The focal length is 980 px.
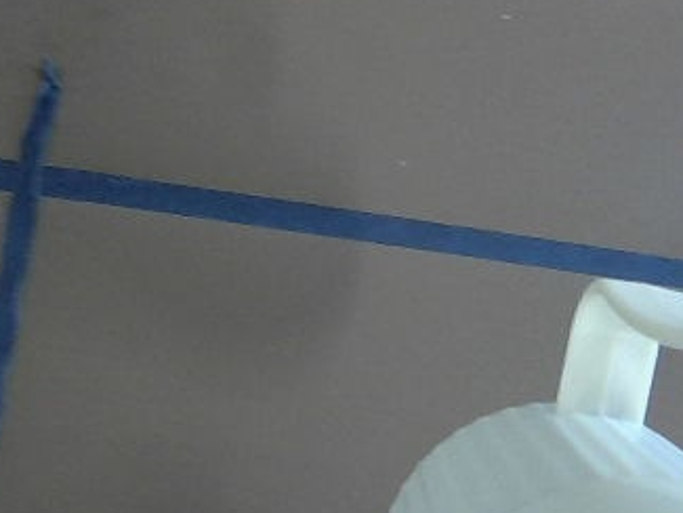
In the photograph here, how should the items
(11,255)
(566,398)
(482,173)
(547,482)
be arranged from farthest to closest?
(482,173), (11,255), (566,398), (547,482)

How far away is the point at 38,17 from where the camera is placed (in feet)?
1.005

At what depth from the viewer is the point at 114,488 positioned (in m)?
0.314

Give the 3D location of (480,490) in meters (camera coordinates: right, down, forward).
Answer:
(0.026, 0.043, 0.181)

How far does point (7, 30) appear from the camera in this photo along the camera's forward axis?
30.5cm

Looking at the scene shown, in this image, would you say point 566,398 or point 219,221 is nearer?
point 566,398

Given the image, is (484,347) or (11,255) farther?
(484,347)

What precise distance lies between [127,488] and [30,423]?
3.7 centimetres

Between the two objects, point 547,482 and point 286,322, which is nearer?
point 547,482

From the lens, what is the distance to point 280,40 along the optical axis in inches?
12.52

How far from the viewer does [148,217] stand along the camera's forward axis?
31.3cm

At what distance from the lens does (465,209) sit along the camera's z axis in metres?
0.329

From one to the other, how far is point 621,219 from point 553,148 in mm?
34

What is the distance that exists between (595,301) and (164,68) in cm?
15.8

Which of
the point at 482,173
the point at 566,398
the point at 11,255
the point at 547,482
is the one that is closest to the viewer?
the point at 547,482

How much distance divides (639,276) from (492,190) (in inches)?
2.36

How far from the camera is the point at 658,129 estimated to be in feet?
1.111

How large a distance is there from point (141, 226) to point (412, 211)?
0.292 ft

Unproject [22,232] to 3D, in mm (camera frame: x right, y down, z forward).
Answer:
(-100, -8, 307)

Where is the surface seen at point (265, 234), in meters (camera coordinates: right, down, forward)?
(-0.025, -0.007, 0.319)

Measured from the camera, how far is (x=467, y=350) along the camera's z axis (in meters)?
0.330

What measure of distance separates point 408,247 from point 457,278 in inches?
0.78

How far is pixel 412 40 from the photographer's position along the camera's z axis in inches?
12.78
